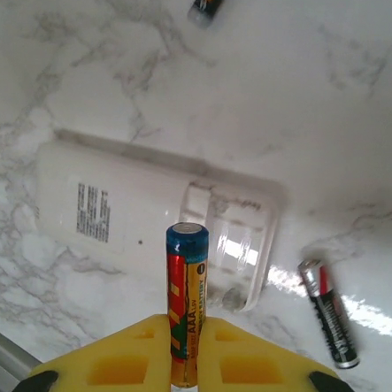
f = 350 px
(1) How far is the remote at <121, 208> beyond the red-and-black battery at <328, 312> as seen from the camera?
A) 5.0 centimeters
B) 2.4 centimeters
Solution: B
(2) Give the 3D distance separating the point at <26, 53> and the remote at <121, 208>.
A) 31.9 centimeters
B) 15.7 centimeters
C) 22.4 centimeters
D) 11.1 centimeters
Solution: D
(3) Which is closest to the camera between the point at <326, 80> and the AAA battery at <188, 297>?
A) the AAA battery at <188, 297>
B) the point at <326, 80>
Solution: A
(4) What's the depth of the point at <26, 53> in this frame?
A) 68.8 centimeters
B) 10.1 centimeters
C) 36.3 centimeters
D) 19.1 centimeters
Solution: D
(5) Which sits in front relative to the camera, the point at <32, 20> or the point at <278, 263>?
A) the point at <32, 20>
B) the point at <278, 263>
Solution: B
